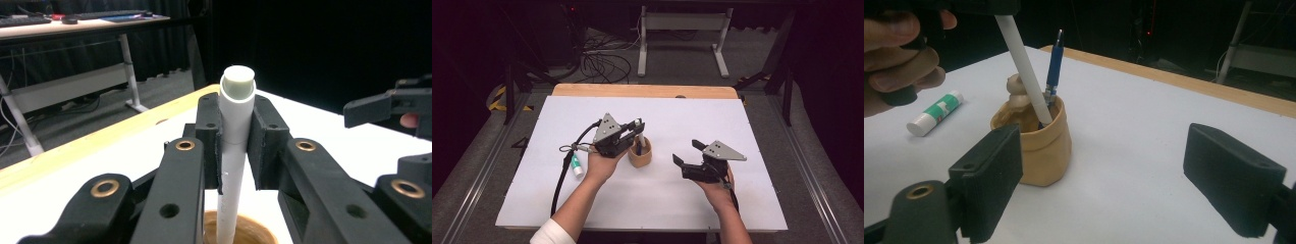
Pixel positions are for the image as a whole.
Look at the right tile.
- Which one is closer to the lens, the cup at column 1042, row 148 or point column 1168, row 70, in this image?
- the cup at column 1042, row 148
- Which one is closer to the lens, point column 1032, row 43 or the blue pen at column 1055, row 61, in this image?
- the blue pen at column 1055, row 61
- Which one is closer to the lens, point column 1238, row 132 or point column 1047, row 164, in this image?
- point column 1047, row 164
- Which one is closer to the lens, point column 1122, row 98 or point column 1263, row 75, in this image?
- point column 1122, row 98
- depth of point column 1149, row 93
- 39.1 cm
- What distance is there between point column 1149, row 93 and point column 1032, row 43?
- 117.2 cm
